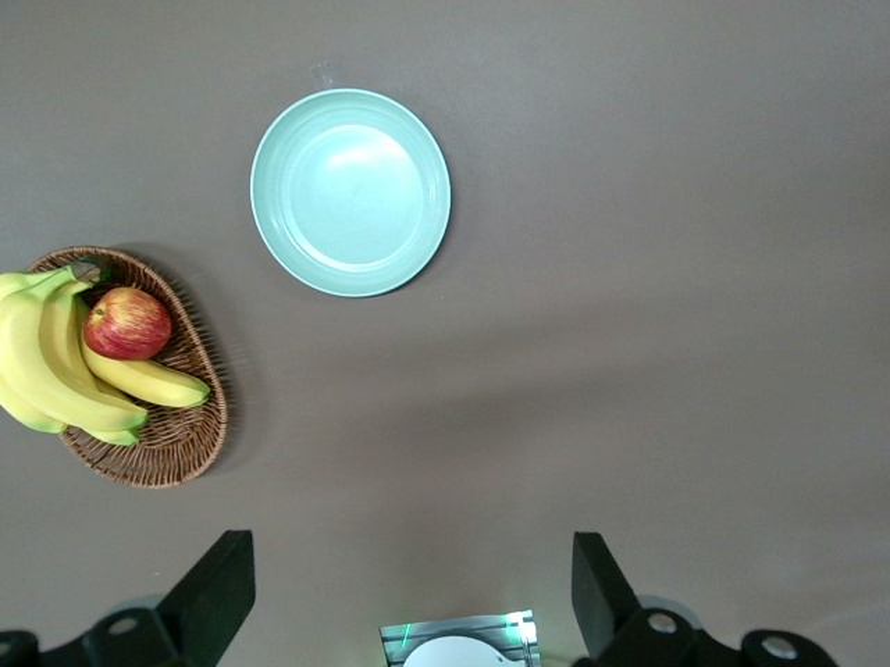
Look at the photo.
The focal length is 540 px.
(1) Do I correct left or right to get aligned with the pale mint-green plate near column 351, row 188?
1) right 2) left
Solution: 2
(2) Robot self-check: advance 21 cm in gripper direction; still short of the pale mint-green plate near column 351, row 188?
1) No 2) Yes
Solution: 2
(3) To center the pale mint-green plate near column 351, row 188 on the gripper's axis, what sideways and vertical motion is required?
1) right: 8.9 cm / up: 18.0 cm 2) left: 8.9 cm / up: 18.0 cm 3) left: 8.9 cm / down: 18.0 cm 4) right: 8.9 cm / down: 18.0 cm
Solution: 2
